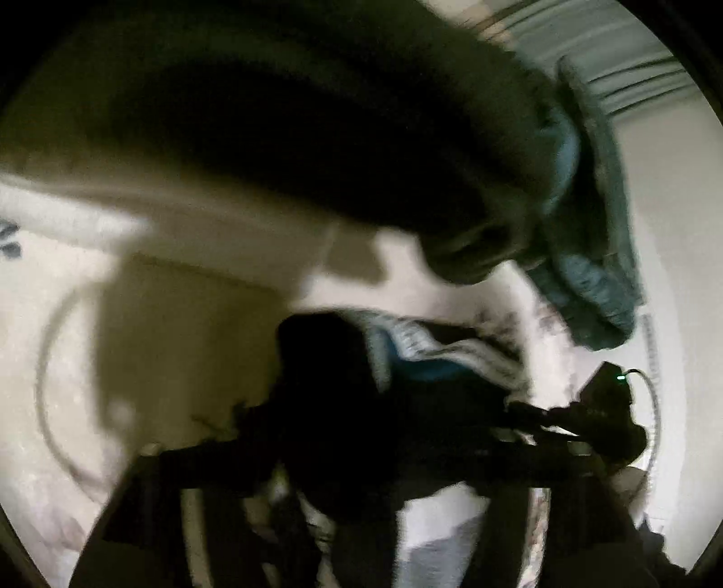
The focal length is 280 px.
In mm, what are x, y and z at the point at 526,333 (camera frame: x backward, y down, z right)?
(-420, 49, 281)

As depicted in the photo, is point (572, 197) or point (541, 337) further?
point (541, 337)

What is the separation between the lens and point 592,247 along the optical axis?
30.8cm

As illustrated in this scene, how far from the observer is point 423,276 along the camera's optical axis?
25.8 cm

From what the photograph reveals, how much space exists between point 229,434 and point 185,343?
4.9cm

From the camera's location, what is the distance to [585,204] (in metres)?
0.27

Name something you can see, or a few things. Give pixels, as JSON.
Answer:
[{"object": "dark green folded blanket", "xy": [316, 136]}, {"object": "floral bedcover", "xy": [149, 362]}]

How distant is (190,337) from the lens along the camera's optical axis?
112 mm

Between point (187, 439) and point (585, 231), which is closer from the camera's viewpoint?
point (187, 439)

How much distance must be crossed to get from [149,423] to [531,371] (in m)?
0.50

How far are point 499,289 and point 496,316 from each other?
51 mm

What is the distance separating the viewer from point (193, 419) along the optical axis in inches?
4.01

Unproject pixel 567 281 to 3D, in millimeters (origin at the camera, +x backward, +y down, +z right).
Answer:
(-413, -45, 380)

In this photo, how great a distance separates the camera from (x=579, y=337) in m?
0.63

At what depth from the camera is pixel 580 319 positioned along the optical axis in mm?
560

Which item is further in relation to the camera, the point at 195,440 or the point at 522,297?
the point at 522,297

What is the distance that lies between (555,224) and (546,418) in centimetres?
27.0

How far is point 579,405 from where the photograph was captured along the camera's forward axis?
23.5cm
